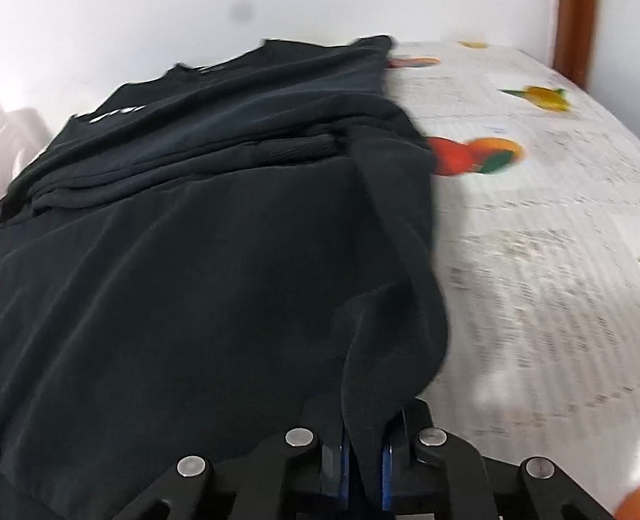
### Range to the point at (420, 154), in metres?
Roughly 0.188 m.

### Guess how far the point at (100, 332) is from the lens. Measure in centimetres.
The point at (100, 332) sits about 14.3 cm away.

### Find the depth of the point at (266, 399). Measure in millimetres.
118 mm from the camera.

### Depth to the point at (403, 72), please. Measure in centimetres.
Roughly 35.7 cm from the viewpoint.

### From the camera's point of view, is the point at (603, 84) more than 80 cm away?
no

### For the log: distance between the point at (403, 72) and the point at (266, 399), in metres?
Somewhere around 0.377 m.

